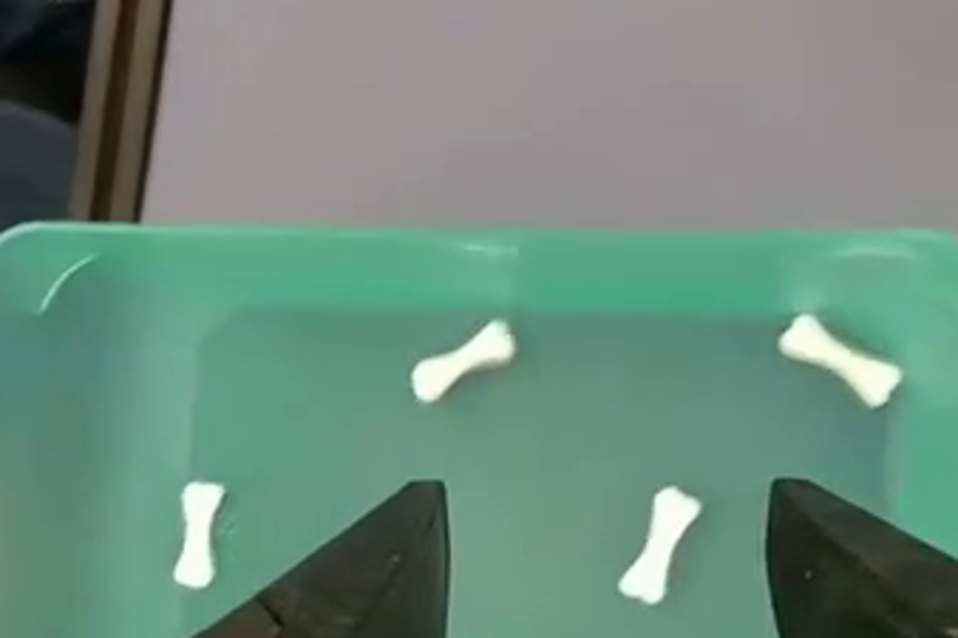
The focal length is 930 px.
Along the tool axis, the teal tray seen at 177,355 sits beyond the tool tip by 12.3 centimetres.
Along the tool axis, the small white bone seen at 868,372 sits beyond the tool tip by 8.8 centimetres.
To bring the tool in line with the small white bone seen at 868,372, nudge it right.
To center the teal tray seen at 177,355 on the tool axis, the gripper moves 9.9 centimetres to the left and 2.3 centimetres down.
